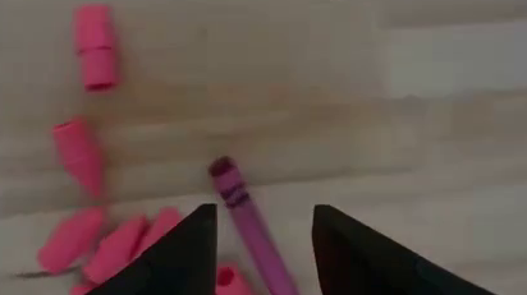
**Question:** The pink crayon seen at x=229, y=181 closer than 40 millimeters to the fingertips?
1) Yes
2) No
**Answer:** 1

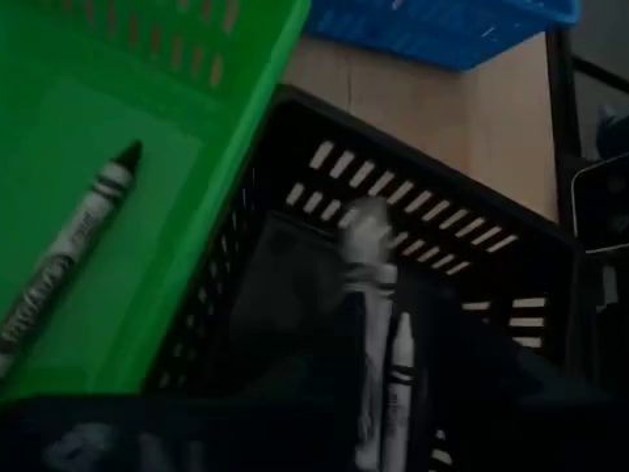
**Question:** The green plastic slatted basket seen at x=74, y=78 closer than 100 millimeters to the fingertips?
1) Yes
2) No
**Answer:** 2

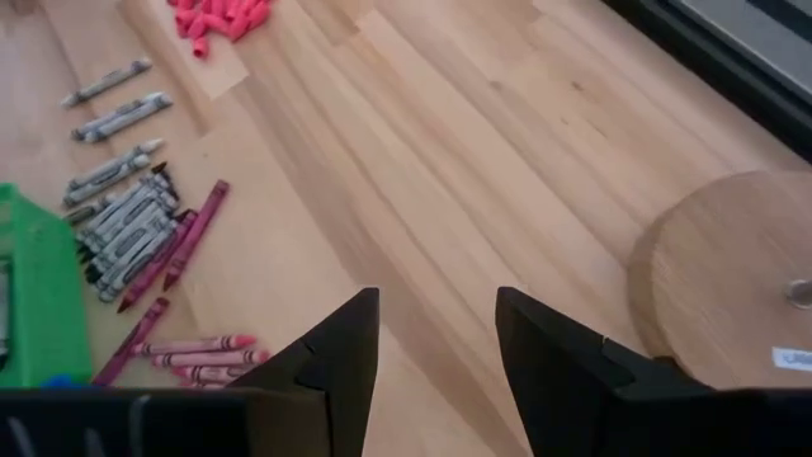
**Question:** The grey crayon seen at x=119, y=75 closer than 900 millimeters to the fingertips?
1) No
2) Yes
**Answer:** 2

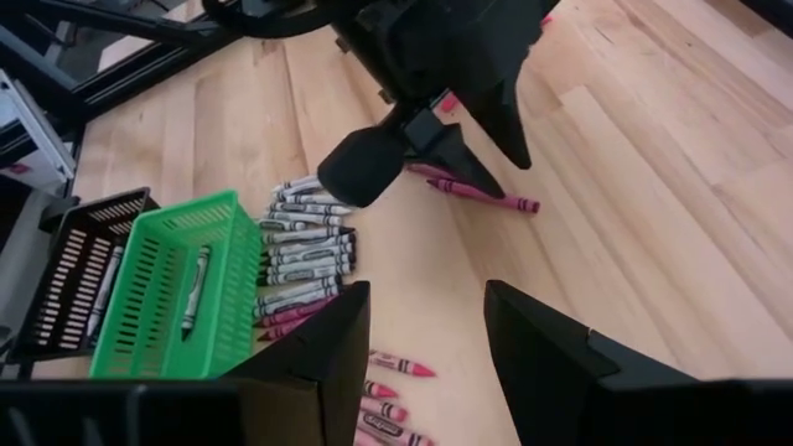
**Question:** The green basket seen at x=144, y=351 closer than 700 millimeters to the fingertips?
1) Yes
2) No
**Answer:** 1

